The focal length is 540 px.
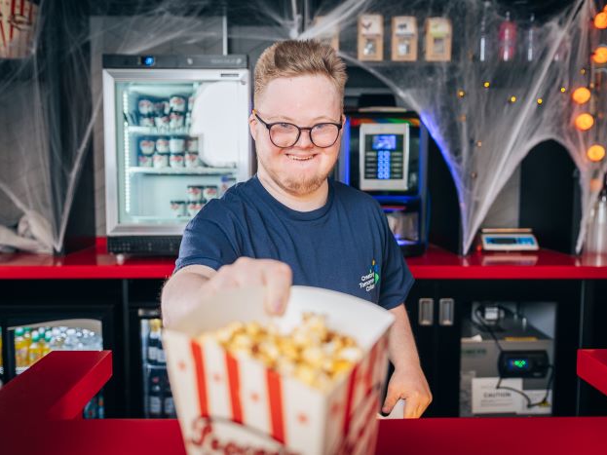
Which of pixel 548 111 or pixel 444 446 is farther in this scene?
pixel 548 111

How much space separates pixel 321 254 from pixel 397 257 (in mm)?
295

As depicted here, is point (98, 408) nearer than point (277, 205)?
No

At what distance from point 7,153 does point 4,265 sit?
1057 mm

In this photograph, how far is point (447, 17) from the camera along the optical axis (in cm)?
266

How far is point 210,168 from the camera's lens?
2.94 m

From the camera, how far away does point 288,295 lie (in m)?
0.62

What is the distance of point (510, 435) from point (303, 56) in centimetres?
91

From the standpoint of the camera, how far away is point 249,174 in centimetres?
285

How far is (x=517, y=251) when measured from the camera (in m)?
2.95

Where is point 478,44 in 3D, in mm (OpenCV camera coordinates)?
(854, -893, 2657)

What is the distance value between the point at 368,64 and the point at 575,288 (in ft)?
4.80

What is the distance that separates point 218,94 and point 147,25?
49 centimetres

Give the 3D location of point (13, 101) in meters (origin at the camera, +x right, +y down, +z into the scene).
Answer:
(-1.71, -0.74, 3.14)

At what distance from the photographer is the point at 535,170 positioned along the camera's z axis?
314cm

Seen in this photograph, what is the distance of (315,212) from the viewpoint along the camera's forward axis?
1.43 meters

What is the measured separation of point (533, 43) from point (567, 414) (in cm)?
180

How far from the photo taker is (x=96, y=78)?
324 centimetres

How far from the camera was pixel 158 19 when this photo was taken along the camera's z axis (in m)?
2.75

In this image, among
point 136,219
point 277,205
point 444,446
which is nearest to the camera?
point 444,446

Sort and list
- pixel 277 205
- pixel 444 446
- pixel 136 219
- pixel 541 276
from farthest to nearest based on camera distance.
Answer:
1. pixel 136 219
2. pixel 541 276
3. pixel 277 205
4. pixel 444 446

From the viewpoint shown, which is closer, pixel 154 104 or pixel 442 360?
pixel 442 360

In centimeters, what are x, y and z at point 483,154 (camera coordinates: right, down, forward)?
(87, -35, 264)
